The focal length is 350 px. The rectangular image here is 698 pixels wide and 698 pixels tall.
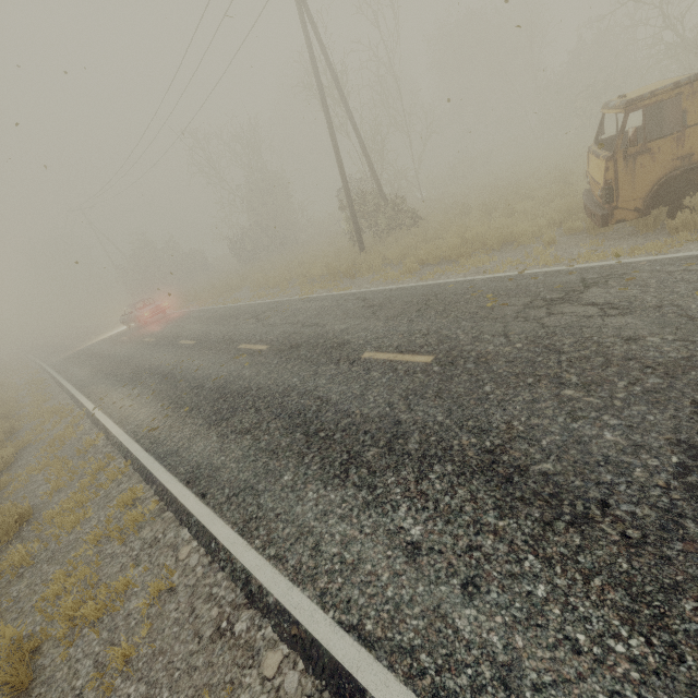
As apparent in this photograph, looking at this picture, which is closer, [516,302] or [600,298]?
[600,298]

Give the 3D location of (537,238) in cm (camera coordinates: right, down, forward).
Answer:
(518, -305, 960)

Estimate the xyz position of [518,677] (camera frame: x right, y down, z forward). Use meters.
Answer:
(1.04, 2.02, 2.14)

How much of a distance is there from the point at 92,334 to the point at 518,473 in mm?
34956

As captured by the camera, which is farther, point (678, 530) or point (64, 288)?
point (64, 288)

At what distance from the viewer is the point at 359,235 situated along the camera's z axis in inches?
604

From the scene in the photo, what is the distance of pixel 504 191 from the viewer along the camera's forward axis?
15.8 meters

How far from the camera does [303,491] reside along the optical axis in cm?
418

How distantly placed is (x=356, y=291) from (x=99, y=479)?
26.0 feet

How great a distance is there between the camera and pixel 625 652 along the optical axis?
6.72 feet

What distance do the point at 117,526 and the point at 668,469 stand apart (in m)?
6.59

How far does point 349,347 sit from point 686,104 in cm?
740

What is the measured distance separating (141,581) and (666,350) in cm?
664

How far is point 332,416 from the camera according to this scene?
207 inches

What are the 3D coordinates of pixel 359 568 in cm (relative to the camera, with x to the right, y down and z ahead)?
(9, 196, 312)

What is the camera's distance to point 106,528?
17.7ft

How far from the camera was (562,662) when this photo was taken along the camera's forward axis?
212 cm

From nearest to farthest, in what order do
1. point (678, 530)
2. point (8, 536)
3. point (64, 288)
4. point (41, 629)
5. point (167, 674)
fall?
point (678, 530) < point (167, 674) < point (41, 629) < point (8, 536) < point (64, 288)

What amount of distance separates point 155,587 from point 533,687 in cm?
382

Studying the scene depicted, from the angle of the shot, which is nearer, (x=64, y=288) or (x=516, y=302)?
(x=516, y=302)

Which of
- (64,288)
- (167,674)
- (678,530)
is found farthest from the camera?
(64,288)

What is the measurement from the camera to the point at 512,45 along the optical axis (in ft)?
105
